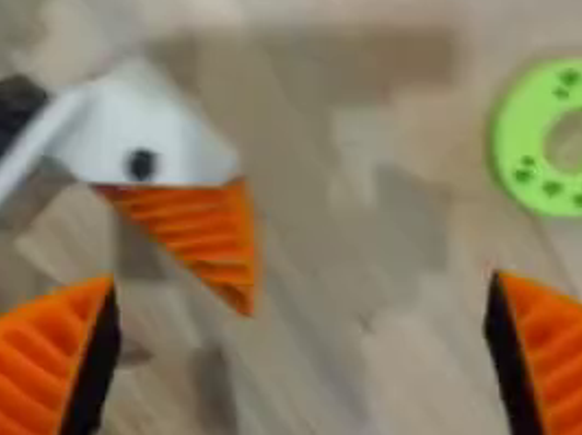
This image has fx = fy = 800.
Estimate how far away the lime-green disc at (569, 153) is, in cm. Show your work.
Physical span ≈ 8.4 cm
Edge pixels: (569, 60), (569, 215)
Span in the image = 215 - 60 = 155 px
Depth = focal length * physical span / span in the image = 800 * 8.4 / 155 = 43.4 cm
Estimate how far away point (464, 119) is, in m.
0.449
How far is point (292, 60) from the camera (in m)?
0.434
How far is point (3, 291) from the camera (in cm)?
45.9
